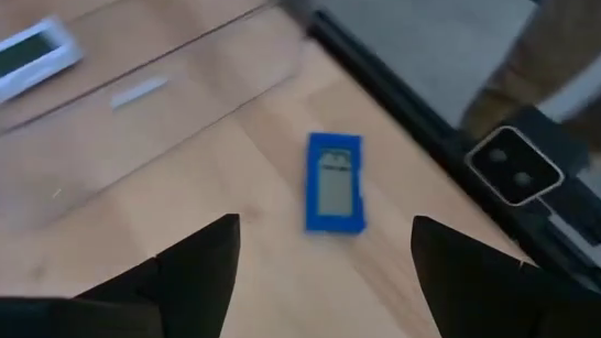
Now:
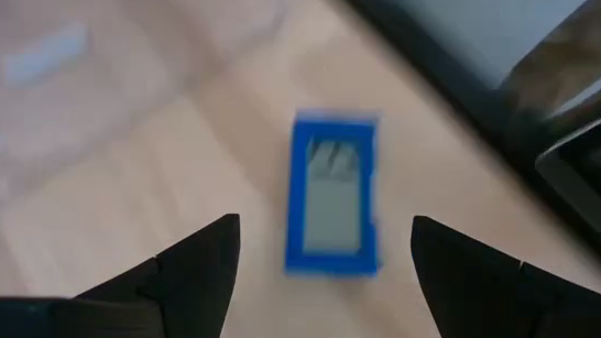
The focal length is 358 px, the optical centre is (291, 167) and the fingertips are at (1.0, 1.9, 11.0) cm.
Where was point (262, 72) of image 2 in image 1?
[285, 104]
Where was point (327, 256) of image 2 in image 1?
[332, 219]
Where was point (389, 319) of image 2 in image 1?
[372, 258]
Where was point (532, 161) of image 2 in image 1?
[462, 161]
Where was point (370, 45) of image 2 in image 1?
[356, 89]
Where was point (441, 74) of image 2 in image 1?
[406, 109]
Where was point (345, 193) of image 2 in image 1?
[342, 181]
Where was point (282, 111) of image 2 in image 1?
[300, 130]
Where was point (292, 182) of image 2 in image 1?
[308, 173]
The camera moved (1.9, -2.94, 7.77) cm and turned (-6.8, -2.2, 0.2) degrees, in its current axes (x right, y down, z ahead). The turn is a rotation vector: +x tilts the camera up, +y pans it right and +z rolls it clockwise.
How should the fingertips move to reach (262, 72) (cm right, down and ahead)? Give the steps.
In image 1: (285, 104)
Lens distortion: small
Corrected for the turn = (285, 104) rotated by (6.8, 2.2, -0.2) degrees = (298, 59)
Disparity in x = 298 - 262 = 36 px
Pixels from centre = 298 - 291 = 7 px
Depth = (focal length * move right - pixels from centre * move ahead) / disparity = (358 * 1.9 - 7 * 7.77) / 36 = (680.2 - 54.39) / 36 = 625.81 / 36 = 17.4 cm
Right of the camera = (x - centre x) * depth / focal length = (262 - 291) * 17.4 / 358 = -1.4 cm
Down from the camera = (y - centre y) * depth / focal length = (72 - 167) * 17.4 / 358 = -4.6 cm
Offset = (right, down, depth) - fingertips = (-1.4, -4.6, 17.4) - (1.0, 1.9, 11.0) = (-2.4, -6.5, 6.4) cm
Between the fingers? no
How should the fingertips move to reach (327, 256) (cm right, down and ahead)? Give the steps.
In image 1: (332, 219)
Lens distortion: small
Corrected for the turn = (332, 219) rotated by (6.8, 2.2, -0.2) degrees = (346, 176)
Disparity in y = 176 - 256 = -80 px
Pixels from centre = 176 - 167 = 9 px
Depth = (focal length * move down - pixels from centre * move ahead) / disparity = (358 * (-2.94) - 9 * 7.77) / (-80) = (-1052.52 - 69.93) / (-80) = -1122.45 / (-80) = 14.0 cm
Right of the camera = (x - centre x) * depth / focal length = (327 - 291) * 14.0 / 358 = 1.4 cm
Down from the camera = (y - centre y) * depth / focal length = (256 - 167) * 14.0 / 358 = 3.5 cm
Offset = (right, down, depth) - fingertips = (1.4, 3.5, 14.0) - (1.0, 1.9, 11.0) = (0.4, 1.6, 3.0) cm
Between the fingers? no
